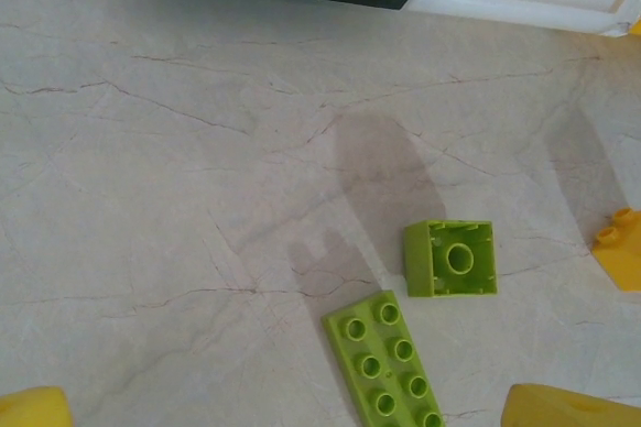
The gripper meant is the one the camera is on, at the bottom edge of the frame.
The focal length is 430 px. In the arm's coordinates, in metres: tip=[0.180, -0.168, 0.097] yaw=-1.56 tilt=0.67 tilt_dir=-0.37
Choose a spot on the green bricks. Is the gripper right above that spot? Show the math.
Green bricks: at (382, 389)
Going straight down, the gripper lands at: (224, 367)
Offset right in the picture ≈ 0.062 m
Offset up in the picture ≈ -0.010 m
Picture right, in the arm's axes = (cos(yaw), sin(yaw)) = (cos(-1.56), sin(-1.56)) = (0.011, -1.000)
Picture up, in the arm's axes = (-sin(yaw), cos(yaw)) = (1.000, 0.011)
Move = offset right × picture right + offset up × picture up = 0.062 × (0.011, -1.000) + (-0.010) × (1.000, 0.011) = (-0.009, -0.062) m
Goal = tip + move = (0.180, -0.168) + (-0.009, -0.062) = (0.171, -0.230) m
Distance to move = √((-0.009)² + (-0.062)²) = 0.063 m
Lined up (within 0.02 m)? 0.063 ≥ 0.02, so no
